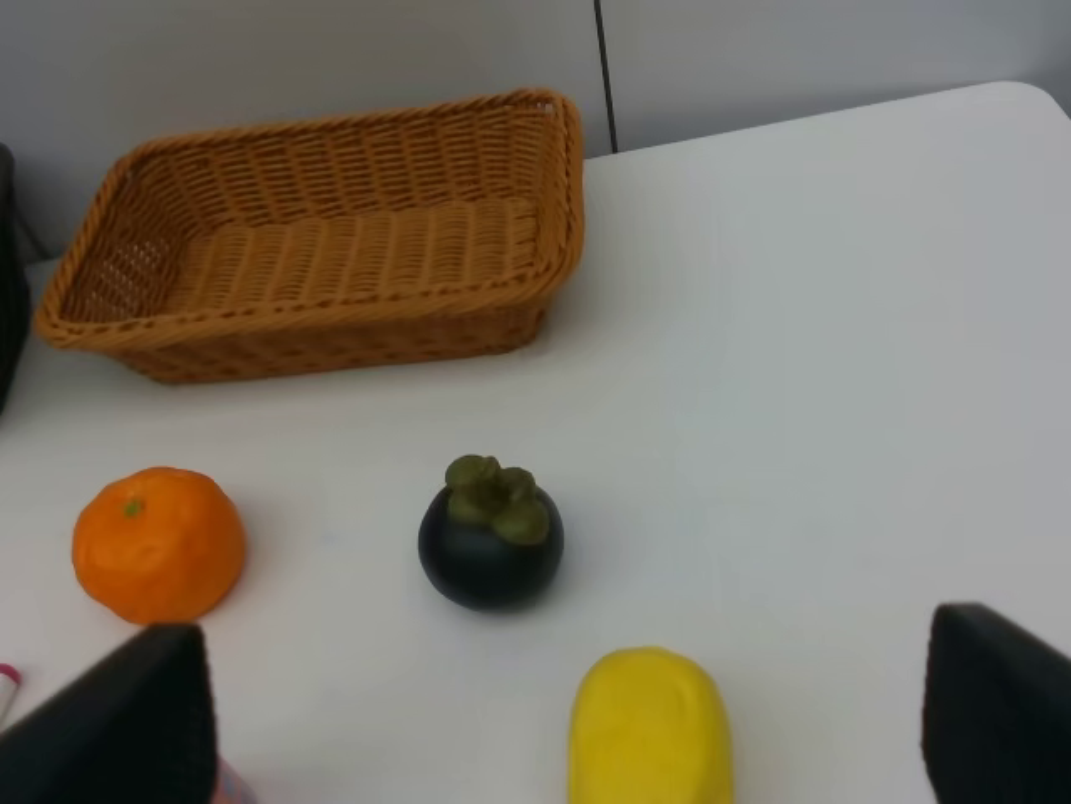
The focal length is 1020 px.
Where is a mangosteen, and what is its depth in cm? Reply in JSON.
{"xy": [489, 536], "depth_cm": 41.1}
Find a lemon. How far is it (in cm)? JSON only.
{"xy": [651, 729], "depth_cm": 33.4}
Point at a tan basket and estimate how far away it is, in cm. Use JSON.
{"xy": [320, 235], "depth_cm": 67.8}
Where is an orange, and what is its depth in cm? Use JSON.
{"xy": [159, 543], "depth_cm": 44.0}
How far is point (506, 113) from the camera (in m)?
0.64
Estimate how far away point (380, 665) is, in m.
0.43
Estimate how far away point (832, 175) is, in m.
0.64
